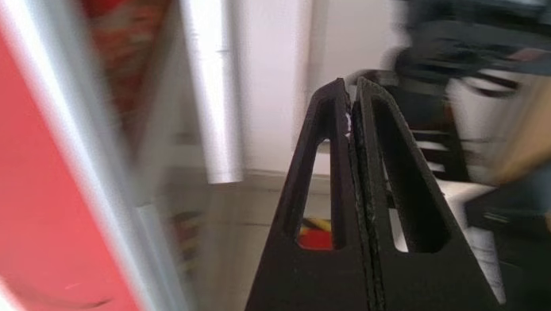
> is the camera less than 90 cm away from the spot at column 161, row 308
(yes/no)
Yes.
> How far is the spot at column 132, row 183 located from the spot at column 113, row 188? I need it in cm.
3.3 cm.
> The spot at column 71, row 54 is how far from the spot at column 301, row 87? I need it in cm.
93.9 cm.
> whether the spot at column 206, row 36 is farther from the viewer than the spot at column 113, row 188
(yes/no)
No.
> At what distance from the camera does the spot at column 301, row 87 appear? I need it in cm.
124.3 cm.
